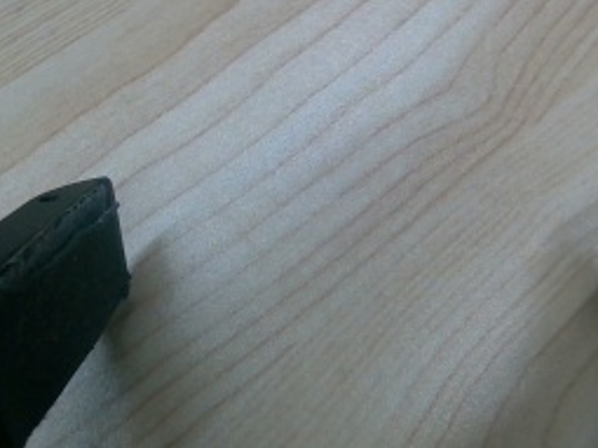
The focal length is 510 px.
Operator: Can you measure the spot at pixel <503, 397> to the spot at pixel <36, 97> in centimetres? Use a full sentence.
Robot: The direct distance between the spot at pixel <503, 397> and the spot at pixel <36, 97> works out to 12.1 cm.
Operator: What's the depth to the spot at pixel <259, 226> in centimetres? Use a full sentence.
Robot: From where the picture was taken, the spot at pixel <259, 226> is about 11.1 cm away.
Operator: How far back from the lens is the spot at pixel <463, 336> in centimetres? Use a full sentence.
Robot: The spot at pixel <463, 336> lies at roughly 10.1 cm from the camera.
